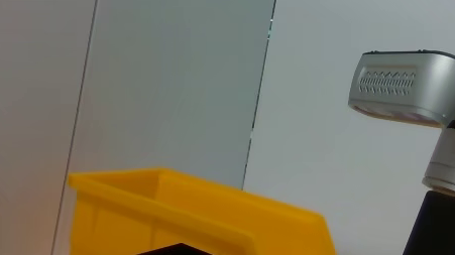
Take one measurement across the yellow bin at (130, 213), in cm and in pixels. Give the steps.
Actual span ~ 22.7 cm
Edges: (71, 241), (331, 241)
Span in pixels = 331 - 71 = 260 px
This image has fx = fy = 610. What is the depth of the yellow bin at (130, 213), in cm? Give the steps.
Distance = focal length * actual span / span in pixels = 610 * 22.7 / 260 = 53.3 cm
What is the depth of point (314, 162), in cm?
94.1
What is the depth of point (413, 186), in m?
0.877
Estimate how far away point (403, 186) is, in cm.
88.2
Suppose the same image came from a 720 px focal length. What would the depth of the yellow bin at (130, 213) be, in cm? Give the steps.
Distance = focal length * actual span / span in pixels = 720 * 22.7 / 260 = 62.9 cm
